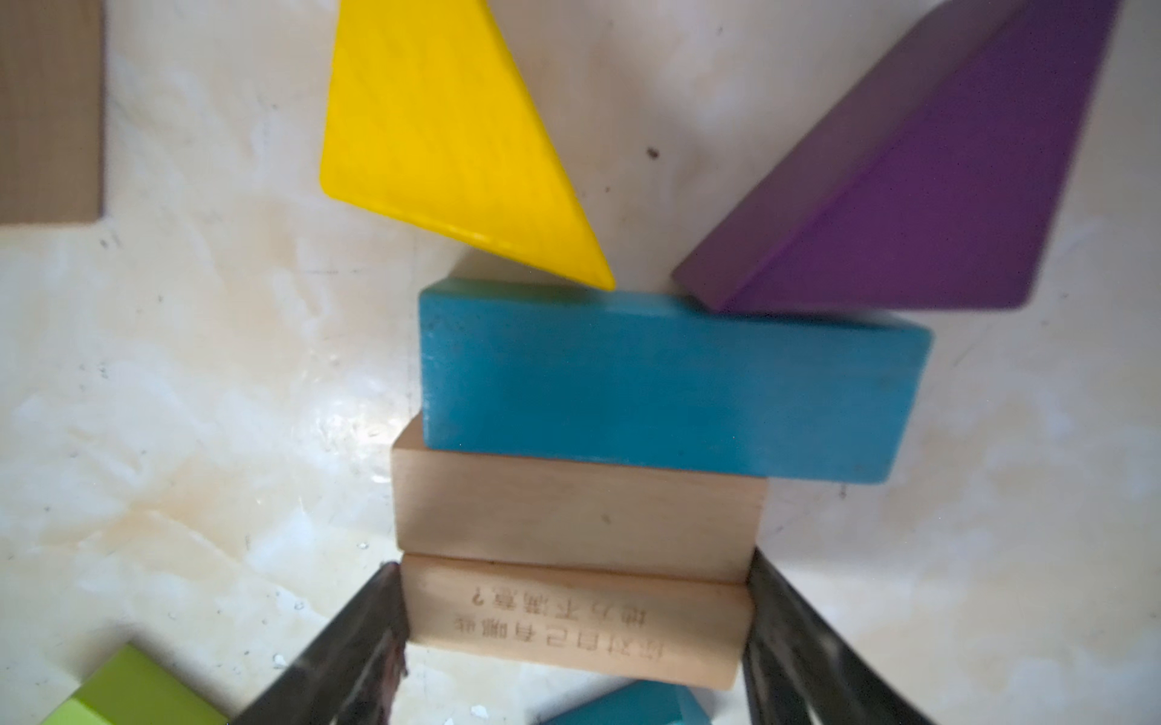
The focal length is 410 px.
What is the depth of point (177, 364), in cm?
9.3
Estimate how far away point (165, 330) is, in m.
0.09
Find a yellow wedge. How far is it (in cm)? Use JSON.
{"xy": [441, 132], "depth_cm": 5.2}
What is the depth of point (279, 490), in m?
0.10
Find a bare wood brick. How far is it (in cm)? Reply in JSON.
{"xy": [575, 634], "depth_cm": 8.7}
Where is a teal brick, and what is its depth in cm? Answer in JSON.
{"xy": [672, 382], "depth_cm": 7.3}
